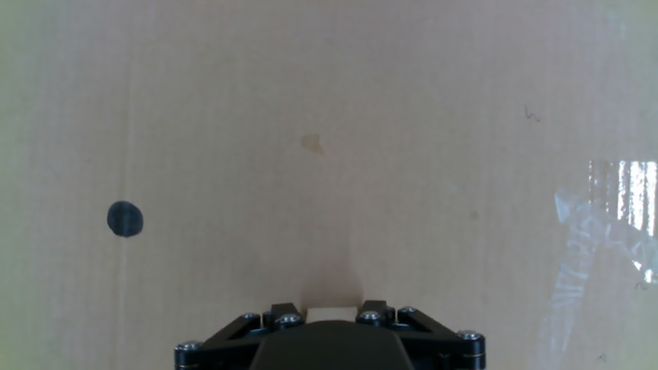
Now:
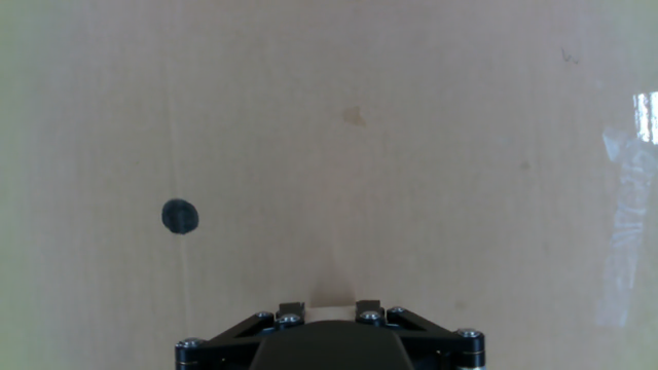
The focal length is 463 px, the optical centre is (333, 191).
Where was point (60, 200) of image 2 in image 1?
[8, 188]
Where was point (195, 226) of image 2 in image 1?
[139, 230]
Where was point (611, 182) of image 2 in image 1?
[556, 243]
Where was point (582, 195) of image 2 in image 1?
[526, 252]
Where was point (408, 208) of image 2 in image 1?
[353, 241]
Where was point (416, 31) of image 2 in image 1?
[385, 69]
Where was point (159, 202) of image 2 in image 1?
[106, 203]
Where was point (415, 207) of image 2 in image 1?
[361, 241]
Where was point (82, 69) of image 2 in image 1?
[50, 61]
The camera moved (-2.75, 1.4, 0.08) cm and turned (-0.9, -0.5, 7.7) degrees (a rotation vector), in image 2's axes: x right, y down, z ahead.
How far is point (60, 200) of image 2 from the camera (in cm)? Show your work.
Match in image 1: (8, 188)
Lens distortion: small
With the camera's turn undone = (8, 188) rotated by (0.9, 0.5, -7.7) degrees = (16, 224)
Parallax in x = 16 - 60 = -44 px
Pixels from centre = 16 - 333 = -317 px
Depth = (focal length × move right - pixels from centre × move ahead) / parallax = (463 × (-2.75) - (-317) × 0.08) / (-44) = (-1273.25 - (-25.36)) / (-44) = -1247.89 / (-44) = 28.4 cm
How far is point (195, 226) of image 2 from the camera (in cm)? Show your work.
Match in image 1: (139, 230)
Lens distortion: small
With the camera's turn undone = (139, 230) rotated by (0.9, 0.5, -7.7) degrees = (150, 248)
Parallax in x = 150 - 195 = -45 px
Pixels from centre = 150 - 333 = -183 px
Depth = (focal length × move right - pixels from centre × move ahead) / parallax = (463 × (-2.75) - (-183) × 0.08) / (-45) = (-1273.25 - (-14.64)) / (-45) = -1258.61 / (-45) = 28.0 cm
